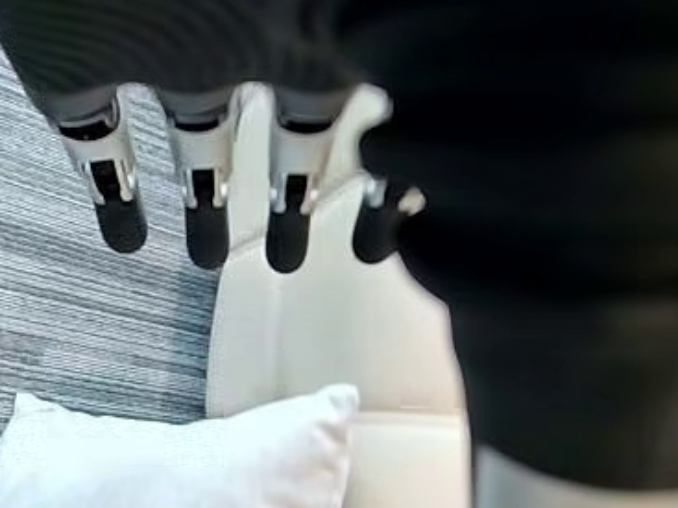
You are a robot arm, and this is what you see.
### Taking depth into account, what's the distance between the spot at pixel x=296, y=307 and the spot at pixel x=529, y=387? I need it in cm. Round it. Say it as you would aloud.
Forty-four centimetres.

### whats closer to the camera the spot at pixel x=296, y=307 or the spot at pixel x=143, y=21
The spot at pixel x=143, y=21.

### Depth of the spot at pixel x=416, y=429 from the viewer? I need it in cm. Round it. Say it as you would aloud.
Thirty-five centimetres.

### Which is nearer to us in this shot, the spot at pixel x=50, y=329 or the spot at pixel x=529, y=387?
The spot at pixel x=529, y=387.

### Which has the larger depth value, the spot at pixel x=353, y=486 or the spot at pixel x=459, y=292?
The spot at pixel x=353, y=486.

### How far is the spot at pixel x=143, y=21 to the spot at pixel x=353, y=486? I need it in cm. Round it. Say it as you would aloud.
Thirty-two centimetres.

